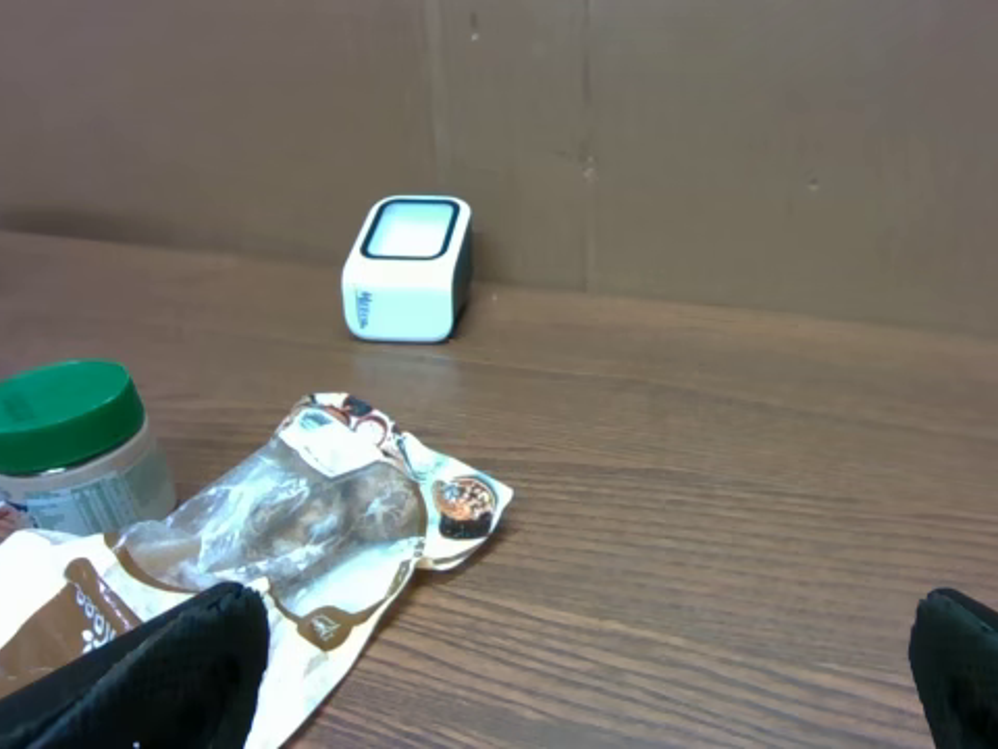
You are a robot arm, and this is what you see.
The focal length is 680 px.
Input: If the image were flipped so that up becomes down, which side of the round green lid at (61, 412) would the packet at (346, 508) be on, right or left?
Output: right
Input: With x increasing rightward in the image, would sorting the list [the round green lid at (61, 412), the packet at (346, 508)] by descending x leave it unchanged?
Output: no
